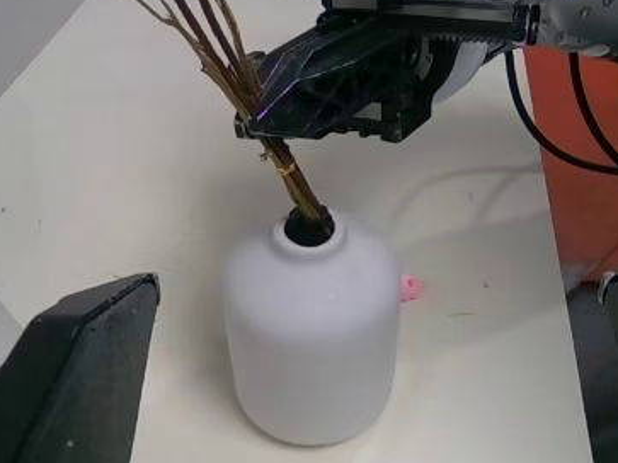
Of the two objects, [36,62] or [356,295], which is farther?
[36,62]

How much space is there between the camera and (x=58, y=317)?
7.9 cm

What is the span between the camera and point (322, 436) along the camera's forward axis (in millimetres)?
273

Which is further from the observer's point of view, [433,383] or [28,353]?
[433,383]

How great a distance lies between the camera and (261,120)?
20.4 cm

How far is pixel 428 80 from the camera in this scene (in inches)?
10.11

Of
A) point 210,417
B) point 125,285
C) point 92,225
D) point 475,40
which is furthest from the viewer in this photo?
point 92,225

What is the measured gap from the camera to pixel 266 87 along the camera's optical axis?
0.21 m

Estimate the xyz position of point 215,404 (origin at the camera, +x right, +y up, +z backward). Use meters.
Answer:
(-0.042, -0.078, -0.299)

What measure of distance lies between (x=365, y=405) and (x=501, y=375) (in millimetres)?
73

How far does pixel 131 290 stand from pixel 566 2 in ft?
0.91

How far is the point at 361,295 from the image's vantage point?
0.24 meters

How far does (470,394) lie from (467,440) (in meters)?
0.02

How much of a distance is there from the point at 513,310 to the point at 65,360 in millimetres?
292

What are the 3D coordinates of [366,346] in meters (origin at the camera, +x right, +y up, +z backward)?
(0.022, -0.043, -0.247)

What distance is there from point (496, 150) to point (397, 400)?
0.20 m

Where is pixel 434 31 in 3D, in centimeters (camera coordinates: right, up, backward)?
(4.2, 6.7, -22.5)

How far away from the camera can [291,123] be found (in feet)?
0.70

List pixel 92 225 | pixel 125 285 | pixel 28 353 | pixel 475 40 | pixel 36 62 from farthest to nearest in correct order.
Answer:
pixel 36 62, pixel 92 225, pixel 475 40, pixel 125 285, pixel 28 353

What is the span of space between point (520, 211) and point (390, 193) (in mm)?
75

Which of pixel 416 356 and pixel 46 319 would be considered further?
pixel 416 356

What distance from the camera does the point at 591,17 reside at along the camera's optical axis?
0.31 metres

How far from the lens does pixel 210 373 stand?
310 millimetres
